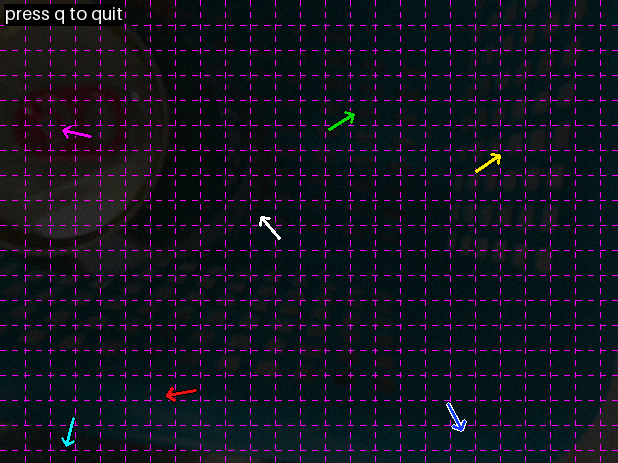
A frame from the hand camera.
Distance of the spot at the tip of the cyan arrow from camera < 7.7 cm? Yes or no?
no

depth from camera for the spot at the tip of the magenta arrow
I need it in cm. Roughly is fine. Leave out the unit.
14

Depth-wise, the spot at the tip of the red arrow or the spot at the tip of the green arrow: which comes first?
spot at the tip of the red arrow

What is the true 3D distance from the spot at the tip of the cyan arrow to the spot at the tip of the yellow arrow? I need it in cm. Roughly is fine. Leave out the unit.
15

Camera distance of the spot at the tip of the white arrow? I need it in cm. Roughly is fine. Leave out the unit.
25

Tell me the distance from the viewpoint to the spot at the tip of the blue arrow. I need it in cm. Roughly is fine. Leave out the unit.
15

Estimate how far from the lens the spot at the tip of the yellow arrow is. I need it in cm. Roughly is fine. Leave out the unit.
20

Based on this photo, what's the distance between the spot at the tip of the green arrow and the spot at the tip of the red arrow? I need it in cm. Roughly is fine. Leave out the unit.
13

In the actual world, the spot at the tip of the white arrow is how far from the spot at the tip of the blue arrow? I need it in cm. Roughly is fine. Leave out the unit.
13

